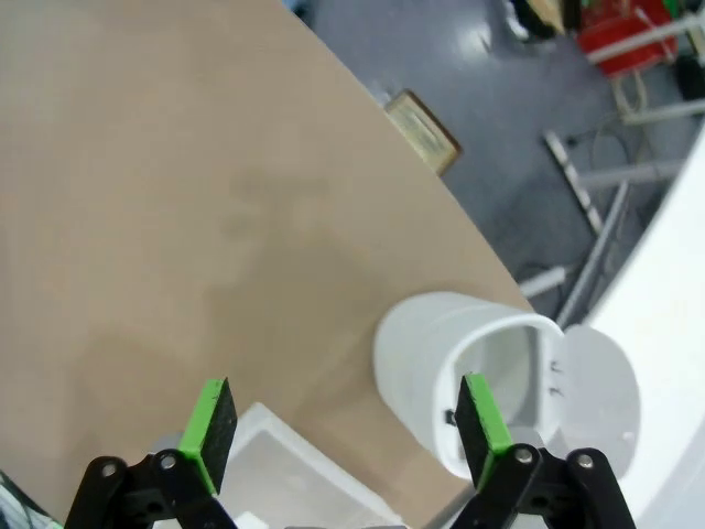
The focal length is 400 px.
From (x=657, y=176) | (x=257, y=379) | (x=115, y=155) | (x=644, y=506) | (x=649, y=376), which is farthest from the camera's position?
(x=657, y=176)

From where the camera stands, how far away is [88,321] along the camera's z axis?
0.316m

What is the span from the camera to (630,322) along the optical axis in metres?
0.516

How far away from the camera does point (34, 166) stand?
0.283m

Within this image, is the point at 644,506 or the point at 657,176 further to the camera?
the point at 657,176

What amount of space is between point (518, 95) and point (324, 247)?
1.454 m

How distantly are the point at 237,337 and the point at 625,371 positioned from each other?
31.9 cm

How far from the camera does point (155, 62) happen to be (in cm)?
30.6

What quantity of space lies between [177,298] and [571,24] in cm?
195.4

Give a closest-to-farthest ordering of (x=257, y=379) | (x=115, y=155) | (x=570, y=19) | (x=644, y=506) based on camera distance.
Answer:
(x=115, y=155), (x=257, y=379), (x=644, y=506), (x=570, y=19)

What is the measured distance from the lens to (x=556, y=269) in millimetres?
1520

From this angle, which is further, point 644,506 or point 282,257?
point 644,506

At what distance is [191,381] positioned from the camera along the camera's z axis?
349 mm

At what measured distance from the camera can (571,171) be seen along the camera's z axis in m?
1.497

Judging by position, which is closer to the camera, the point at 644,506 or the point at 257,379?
the point at 257,379

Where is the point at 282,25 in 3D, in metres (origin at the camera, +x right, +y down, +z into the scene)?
(-0.068, -0.242, 0.334)

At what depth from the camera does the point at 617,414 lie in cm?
22.4

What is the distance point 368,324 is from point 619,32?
6.050ft

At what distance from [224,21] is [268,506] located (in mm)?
501

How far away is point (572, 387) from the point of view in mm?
282

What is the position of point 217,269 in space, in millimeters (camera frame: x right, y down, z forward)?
(-121, -4, 346)

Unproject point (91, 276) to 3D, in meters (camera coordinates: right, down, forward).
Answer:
(-0.239, 0.002, 0.314)

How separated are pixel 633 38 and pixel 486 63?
2.466ft
